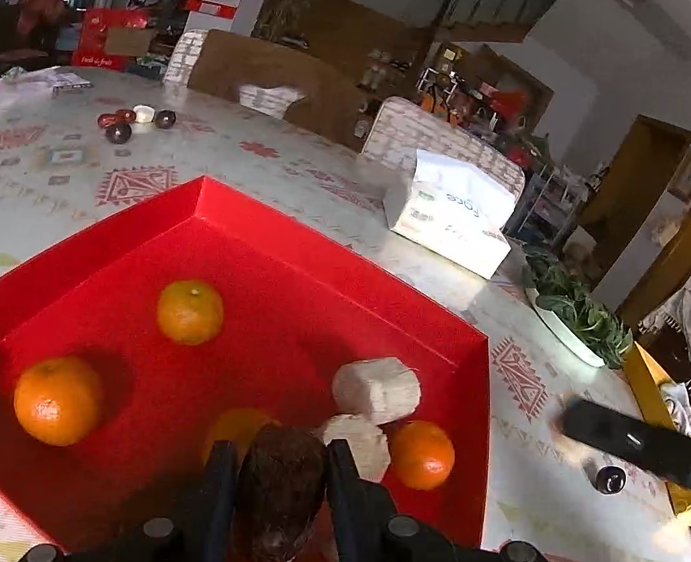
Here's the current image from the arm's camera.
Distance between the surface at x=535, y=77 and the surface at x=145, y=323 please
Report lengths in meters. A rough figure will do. 5.05 meters
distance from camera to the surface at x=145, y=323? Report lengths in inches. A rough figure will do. 7 inches
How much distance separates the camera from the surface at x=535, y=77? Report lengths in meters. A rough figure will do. 3.84 meters
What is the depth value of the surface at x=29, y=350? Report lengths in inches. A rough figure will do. 5 inches
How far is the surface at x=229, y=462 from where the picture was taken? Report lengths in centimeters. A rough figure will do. 10 centimeters
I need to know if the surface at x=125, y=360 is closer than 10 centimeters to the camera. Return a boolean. false
